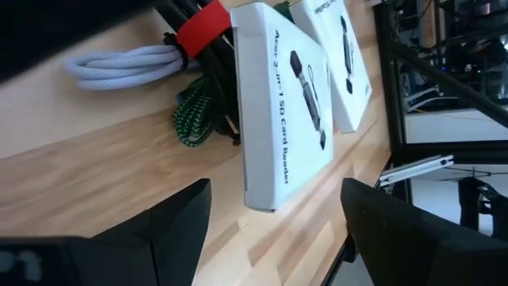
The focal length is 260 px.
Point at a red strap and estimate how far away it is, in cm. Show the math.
Pixel: (205, 28)
Endpoints: (193, 16), (213, 40)
Size in pixels = √((213 − 193)² + (40 − 16)²) = 31 px
Real size ≈ 1.4 cm
Depth = focal length × real size / size in pixels = 260 × 1.4 / 31 = 11.7 cm
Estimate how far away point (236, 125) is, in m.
0.141
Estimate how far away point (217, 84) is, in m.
0.137
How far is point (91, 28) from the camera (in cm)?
12.2
